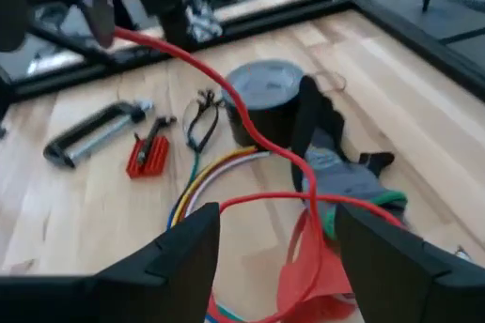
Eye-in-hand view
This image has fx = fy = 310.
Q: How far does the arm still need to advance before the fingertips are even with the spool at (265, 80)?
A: Approx. 332 mm.
